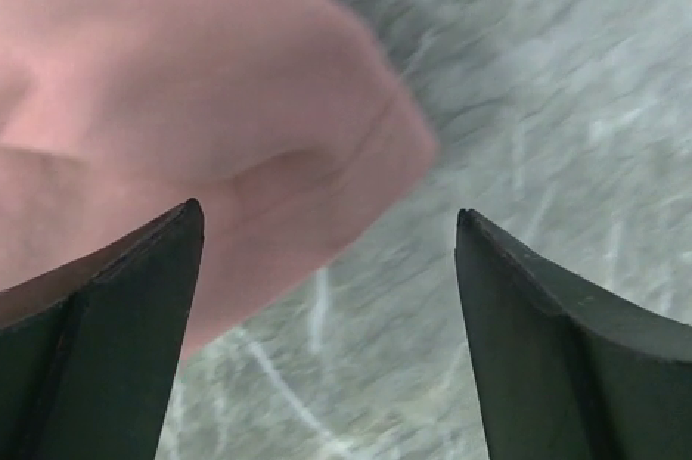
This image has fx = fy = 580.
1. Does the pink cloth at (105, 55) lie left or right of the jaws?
Easy: left.
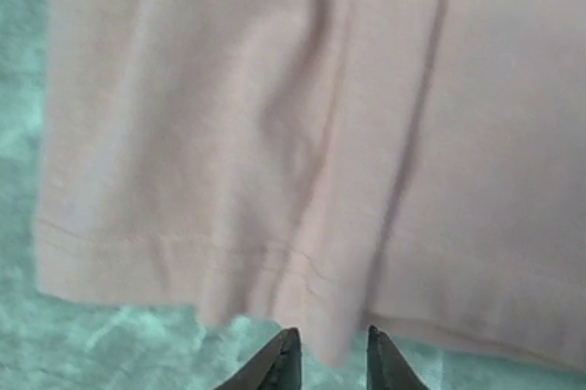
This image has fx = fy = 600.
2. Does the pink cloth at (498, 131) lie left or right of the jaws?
Easy: right.
